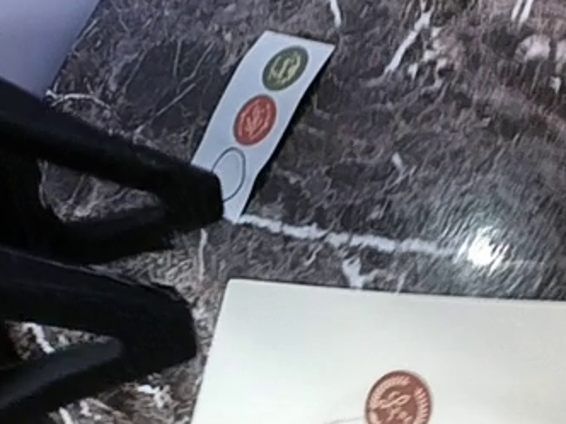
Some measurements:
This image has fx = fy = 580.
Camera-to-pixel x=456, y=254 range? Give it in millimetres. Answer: The camera is 233 mm from pixel x=456, y=254.
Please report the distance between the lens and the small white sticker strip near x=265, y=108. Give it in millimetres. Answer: 335 mm, roughly.
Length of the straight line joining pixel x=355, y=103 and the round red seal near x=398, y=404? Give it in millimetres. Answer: 152 mm or so.
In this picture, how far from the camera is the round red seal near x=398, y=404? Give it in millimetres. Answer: I'd say 225 mm.
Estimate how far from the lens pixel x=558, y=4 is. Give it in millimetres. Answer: I'd say 235 mm.
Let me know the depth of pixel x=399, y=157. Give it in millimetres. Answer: Roughly 267 mm from the viewpoint.
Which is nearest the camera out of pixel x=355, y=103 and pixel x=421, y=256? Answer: That's pixel x=421, y=256.
